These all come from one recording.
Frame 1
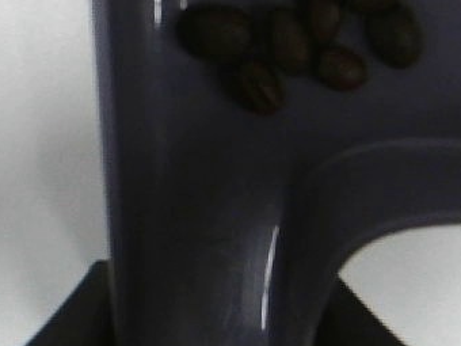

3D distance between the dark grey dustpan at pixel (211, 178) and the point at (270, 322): 3cm
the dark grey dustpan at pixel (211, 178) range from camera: 12cm
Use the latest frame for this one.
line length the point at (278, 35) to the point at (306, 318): 4cm
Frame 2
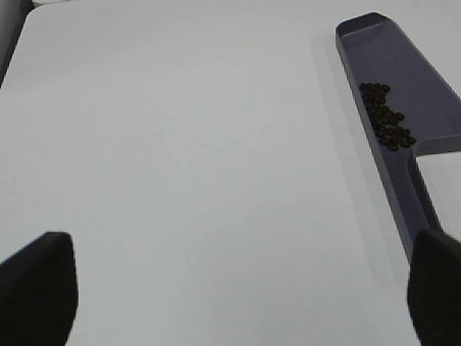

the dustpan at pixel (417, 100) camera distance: 50cm
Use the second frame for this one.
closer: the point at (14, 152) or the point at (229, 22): the point at (14, 152)
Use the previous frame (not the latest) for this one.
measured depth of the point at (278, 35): 10cm
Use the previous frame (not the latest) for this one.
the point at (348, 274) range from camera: 14cm
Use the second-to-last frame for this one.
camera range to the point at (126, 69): 11cm
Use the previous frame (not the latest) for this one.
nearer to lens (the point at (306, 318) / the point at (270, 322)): the point at (306, 318)
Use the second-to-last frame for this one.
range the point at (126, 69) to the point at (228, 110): 2cm
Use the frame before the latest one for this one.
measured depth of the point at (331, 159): 12cm
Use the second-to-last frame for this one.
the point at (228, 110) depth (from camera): 11cm
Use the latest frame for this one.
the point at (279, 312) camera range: 38cm
